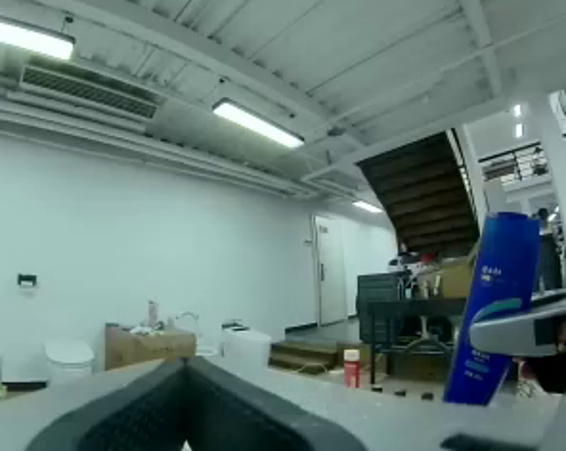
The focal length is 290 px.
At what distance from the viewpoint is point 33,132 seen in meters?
2.087

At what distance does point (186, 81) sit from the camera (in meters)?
2.407

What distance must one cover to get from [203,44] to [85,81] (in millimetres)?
1075

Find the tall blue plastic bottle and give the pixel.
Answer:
(500,304)

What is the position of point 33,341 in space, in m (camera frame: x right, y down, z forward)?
(-2.170, 1.134, 1.871)

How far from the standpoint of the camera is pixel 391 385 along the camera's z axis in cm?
291.7

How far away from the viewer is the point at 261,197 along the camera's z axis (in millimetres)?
4705

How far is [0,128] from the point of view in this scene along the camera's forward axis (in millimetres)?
1811

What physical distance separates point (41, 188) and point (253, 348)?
294.4cm

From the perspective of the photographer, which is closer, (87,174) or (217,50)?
(217,50)

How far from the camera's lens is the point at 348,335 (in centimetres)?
596.8

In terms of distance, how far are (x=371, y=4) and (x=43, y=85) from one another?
270.1 centimetres

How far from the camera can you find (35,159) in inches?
83.35

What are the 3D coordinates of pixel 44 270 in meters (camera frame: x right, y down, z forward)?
(-2.174, 0.464, 2.067)

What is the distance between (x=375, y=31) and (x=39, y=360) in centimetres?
415.4

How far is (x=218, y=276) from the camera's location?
12.295 feet

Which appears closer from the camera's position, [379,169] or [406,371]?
[406,371]

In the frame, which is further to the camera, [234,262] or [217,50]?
[234,262]
